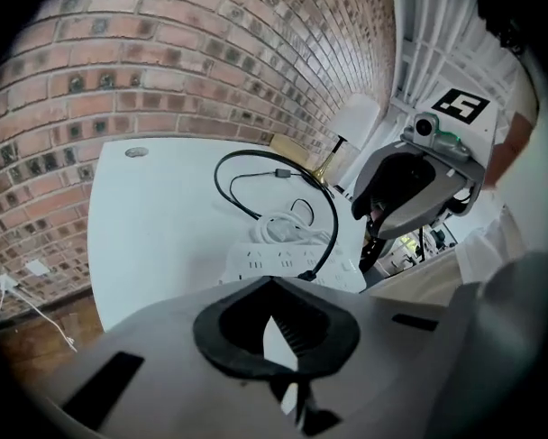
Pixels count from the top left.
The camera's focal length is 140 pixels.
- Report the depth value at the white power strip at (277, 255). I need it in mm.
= 175
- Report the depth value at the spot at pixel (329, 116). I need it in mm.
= 819
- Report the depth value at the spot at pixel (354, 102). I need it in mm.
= 326
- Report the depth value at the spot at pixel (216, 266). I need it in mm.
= 159
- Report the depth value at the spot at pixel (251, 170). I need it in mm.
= 377
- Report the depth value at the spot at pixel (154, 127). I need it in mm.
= 254
